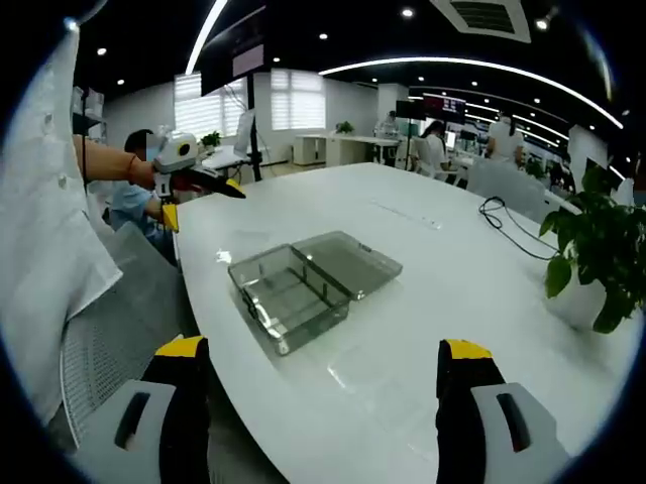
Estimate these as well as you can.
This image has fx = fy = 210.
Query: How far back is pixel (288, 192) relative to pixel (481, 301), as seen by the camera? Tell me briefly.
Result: 47.4 cm more distance.
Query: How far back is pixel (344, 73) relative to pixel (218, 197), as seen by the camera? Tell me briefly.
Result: 372.1 cm more distance.
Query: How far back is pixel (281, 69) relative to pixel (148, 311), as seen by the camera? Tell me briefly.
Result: 368.3 cm more distance.
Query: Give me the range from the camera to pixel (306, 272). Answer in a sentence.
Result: Pixel (306, 272) sits about 33.9 cm away.
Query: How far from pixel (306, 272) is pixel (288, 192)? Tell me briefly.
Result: approx 49.8 cm
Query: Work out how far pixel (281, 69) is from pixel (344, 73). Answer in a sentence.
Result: They're about 179.0 cm apart.
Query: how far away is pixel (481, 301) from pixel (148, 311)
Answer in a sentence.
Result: It comes to 52.5 cm.
